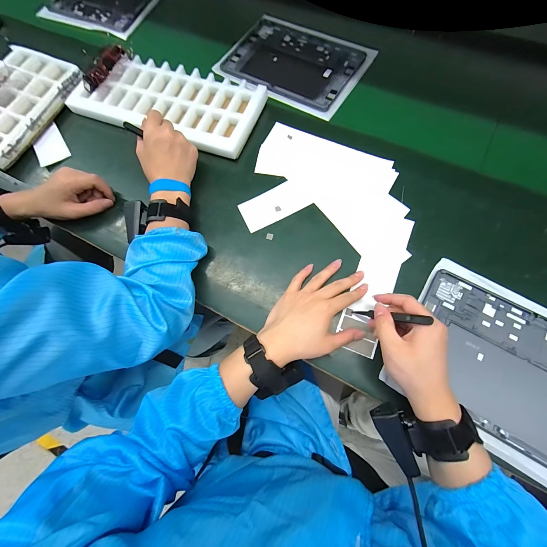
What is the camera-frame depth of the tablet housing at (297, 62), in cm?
54.3
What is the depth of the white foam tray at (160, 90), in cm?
50.6
